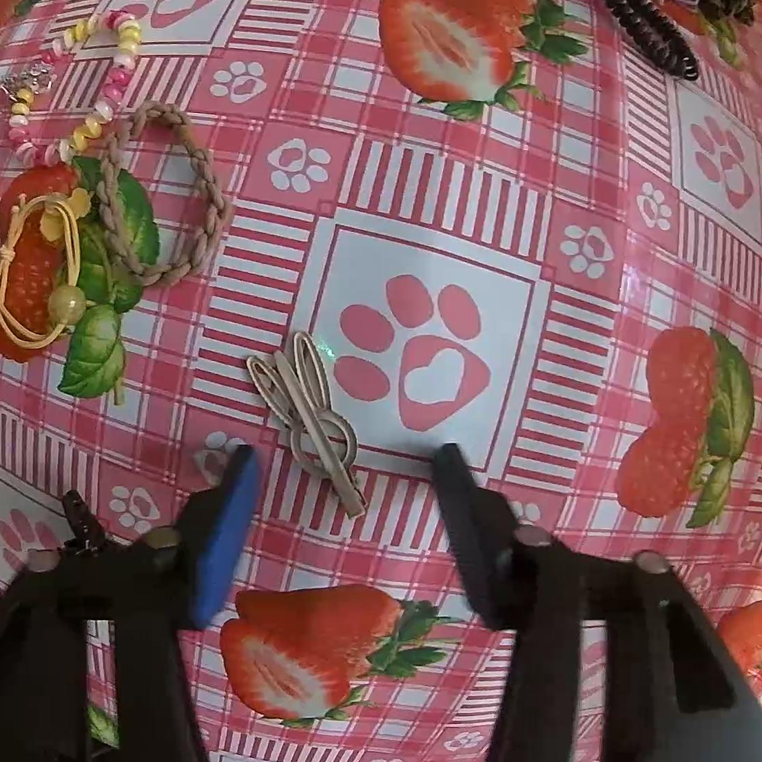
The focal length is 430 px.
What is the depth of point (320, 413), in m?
0.125
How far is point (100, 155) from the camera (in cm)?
12.2
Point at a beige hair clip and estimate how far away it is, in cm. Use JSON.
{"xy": [296, 391], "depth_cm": 12.4}
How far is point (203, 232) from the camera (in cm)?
11.7
